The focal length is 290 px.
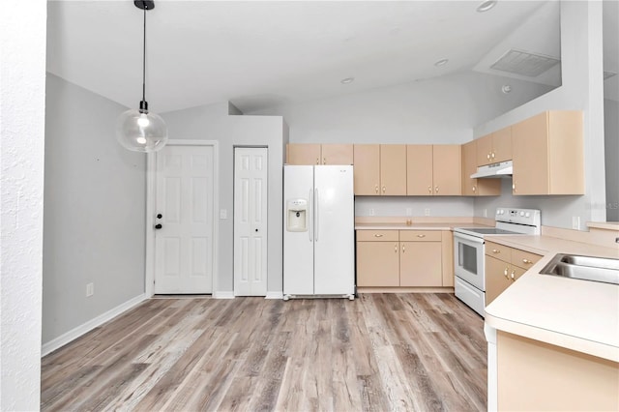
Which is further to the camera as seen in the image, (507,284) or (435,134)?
(435,134)

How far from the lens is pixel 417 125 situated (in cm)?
434

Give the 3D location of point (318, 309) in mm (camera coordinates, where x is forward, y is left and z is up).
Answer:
(3305, -106, -1186)

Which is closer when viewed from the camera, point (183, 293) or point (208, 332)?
point (208, 332)

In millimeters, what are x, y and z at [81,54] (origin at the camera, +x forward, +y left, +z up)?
(2195, 1742, 1158)

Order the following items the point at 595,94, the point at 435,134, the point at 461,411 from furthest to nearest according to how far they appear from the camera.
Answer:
the point at 435,134, the point at 595,94, the point at 461,411

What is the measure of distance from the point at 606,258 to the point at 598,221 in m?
0.86

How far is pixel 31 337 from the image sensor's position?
2.01ft

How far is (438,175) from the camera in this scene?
13.3 ft

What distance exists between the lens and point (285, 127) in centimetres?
405

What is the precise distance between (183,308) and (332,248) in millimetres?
1886

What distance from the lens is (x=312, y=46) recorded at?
2742 mm

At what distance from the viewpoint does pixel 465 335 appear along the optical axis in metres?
2.59

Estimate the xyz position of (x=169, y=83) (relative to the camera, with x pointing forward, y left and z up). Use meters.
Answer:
(2.93, 1.43, 1.25)

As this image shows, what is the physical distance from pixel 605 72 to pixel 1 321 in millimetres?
5074

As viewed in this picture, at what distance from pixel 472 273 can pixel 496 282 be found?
1.50ft

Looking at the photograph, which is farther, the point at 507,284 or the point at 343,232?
the point at 343,232

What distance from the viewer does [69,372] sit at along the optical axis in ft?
6.77

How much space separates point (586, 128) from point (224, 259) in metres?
3.87

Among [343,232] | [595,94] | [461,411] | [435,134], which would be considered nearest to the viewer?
[461,411]

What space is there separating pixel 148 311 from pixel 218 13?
3.03 metres

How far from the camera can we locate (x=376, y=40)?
2.84 m

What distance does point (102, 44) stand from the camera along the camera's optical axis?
214 centimetres
